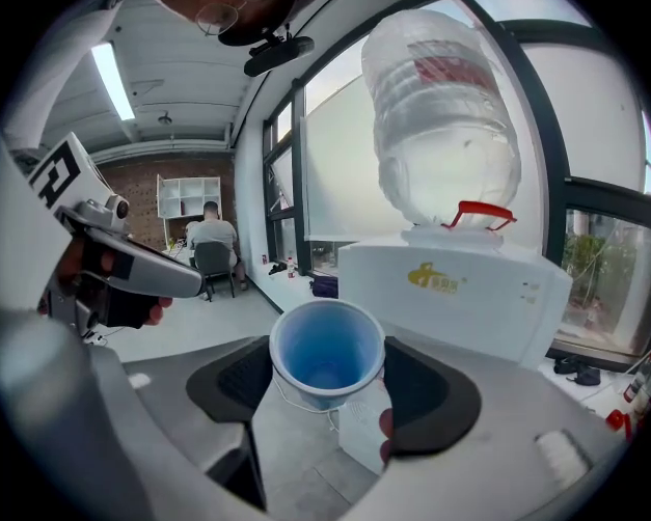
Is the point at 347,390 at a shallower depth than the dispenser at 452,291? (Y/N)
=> Y
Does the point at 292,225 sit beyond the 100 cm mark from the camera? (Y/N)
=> Y
